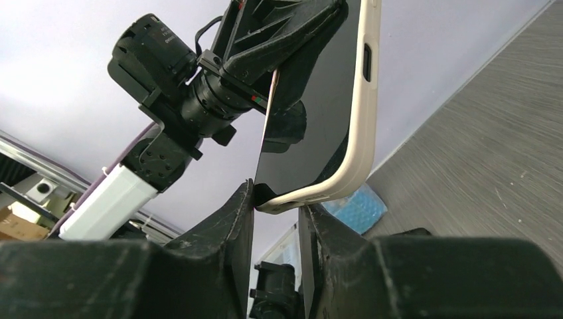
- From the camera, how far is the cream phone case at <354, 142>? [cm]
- Approx. 10 cm.
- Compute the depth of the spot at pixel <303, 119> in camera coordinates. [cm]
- Approx. 13 cm.
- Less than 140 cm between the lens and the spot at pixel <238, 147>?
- Yes.
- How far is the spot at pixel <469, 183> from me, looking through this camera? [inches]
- Approx. 17 in.
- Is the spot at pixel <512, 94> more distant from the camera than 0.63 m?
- No.
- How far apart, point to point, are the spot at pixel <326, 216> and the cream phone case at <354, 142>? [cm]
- Approx. 3 cm.
